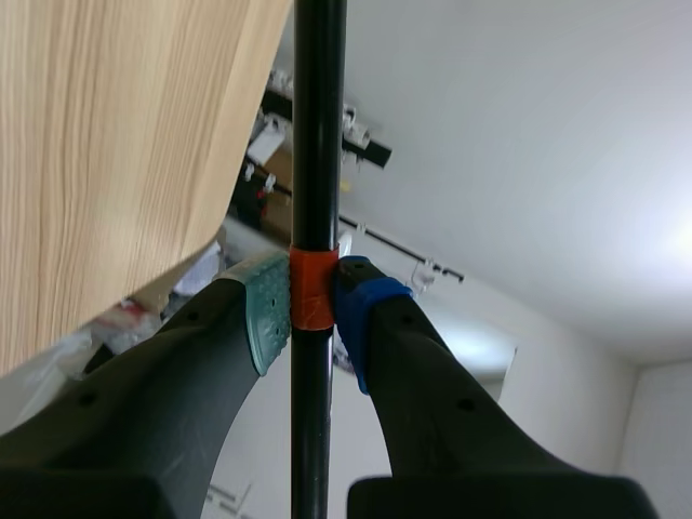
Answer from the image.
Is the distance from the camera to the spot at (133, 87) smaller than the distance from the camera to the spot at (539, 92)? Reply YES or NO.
YES
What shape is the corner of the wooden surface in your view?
Rounded
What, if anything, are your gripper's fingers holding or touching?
The fingers are closed on a black rod at a band around it.
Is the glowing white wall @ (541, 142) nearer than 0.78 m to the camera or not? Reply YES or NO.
NO
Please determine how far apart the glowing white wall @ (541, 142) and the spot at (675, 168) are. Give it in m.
~0.40 m
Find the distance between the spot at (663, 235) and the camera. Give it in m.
~1.53 m
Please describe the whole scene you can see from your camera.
Two dark gripper fingers, one with a teal pad and one with a blue one, meet at a black upright rod. A light wooden surface fills the upper left, with some clutter beyond its edge. The rest of the view is mostly pale wall and ceiling, with a bright patch at the right.
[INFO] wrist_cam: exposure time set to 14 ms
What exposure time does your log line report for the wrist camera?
14 ms
